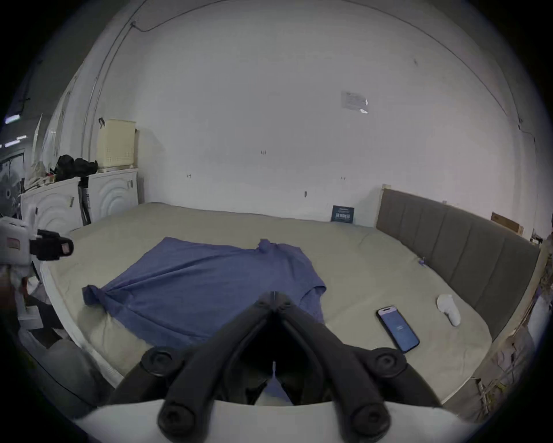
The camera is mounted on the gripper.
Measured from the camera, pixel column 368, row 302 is 15 inches away.
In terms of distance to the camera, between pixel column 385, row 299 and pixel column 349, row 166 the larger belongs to pixel column 349, row 166.
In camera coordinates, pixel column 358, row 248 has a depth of 28 inches.
